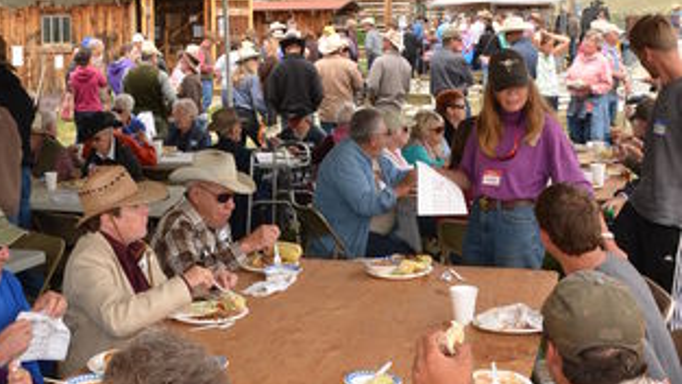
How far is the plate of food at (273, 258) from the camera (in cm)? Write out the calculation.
Edge pixels: (244, 265), (303, 258)
Real size ~ 28.5 cm
Apparent size = sqrt((303 - 244)**2 + (265 - 258)**2) = 59 px
Focal length ~ 1010 px
Depth = focal length * real size / apparent size = 1010 * 28.5 / 59 = 487.9 cm
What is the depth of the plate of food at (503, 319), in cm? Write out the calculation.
Edge pixels: (474, 319), (541, 319)
Real size ~ 25.5 cm
Apparent size = 541 - 474 = 67 px
Depth = focal length * real size / apparent size = 1010 * 25.5 / 67 = 384.4 cm
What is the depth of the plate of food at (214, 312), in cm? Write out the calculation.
Edge pixels: (171, 319), (245, 301)
Real size ~ 30.8 cm
Apparent size = sqrt((245 - 171)**2 + (319 - 301)**2) = 76 px
Depth = focal length * real size / apparent size = 1010 * 30.8 / 76 = 409.3 cm
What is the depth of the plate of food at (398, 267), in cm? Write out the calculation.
Edge pixels: (363, 268), (433, 268)
Real size ~ 32.7 cm
Apparent size = 433 - 363 = 70 px
Depth = focal length * real size / apparent size = 1010 * 32.7 / 70 = 471.8 cm
